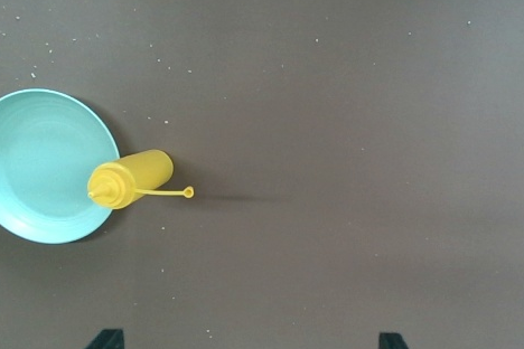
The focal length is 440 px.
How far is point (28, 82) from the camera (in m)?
0.55
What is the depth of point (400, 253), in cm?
58.3
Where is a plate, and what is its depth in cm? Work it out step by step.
Pixel: (38, 143)
Opposite edges: (31, 239), (52, 91)
Apparent size = sqrt((52 - 31)^2 + (239 - 91)^2) = 149 px
Real size: about 19.7 cm
Distance = focal length * real size / apparent size = 440 * 19.7 / 149 = 58.2 cm
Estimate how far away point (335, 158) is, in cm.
56.0
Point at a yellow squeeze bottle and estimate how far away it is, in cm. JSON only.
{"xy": [118, 182], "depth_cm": 42.1}
